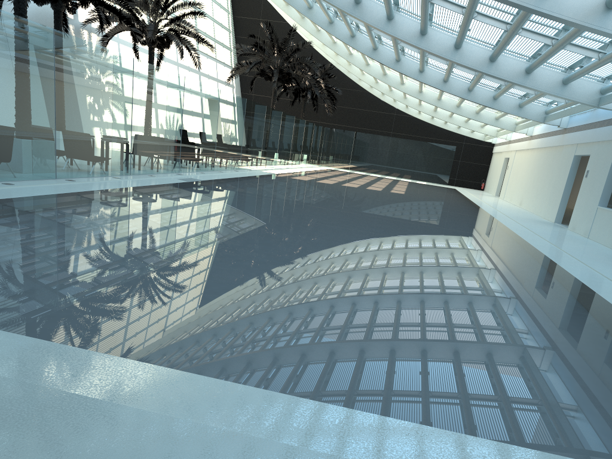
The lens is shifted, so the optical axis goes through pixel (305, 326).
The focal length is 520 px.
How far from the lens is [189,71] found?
30.0 metres

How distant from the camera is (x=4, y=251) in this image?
5.07 metres

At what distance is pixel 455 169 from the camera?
37.4 m

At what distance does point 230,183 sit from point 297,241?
8132 millimetres

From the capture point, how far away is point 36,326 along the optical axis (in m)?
3.47

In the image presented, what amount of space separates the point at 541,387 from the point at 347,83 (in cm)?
3784

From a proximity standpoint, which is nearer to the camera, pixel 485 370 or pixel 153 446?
pixel 153 446

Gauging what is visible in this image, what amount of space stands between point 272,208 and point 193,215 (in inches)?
109

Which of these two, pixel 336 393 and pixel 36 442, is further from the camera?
pixel 336 393

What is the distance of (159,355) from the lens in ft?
10.9

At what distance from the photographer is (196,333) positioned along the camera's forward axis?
148 inches

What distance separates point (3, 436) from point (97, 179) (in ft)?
33.4

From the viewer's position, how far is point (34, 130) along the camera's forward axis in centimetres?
943

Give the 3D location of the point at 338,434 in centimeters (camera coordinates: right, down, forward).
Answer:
(17, 55, 268)

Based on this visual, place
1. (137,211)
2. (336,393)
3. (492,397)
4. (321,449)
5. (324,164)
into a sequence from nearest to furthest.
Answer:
(321,449) → (336,393) → (492,397) → (137,211) → (324,164)

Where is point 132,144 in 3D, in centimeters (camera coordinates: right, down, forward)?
(-424, -444, 1273)

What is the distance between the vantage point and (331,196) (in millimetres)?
15990

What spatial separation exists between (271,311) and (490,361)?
183 centimetres

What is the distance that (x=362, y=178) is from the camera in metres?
29.3

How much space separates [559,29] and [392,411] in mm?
10903

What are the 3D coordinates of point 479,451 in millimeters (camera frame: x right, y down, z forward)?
(911, 657, 2735)

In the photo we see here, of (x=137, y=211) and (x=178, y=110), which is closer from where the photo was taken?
(x=137, y=211)

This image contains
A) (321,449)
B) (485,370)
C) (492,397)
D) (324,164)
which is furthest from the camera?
(324,164)
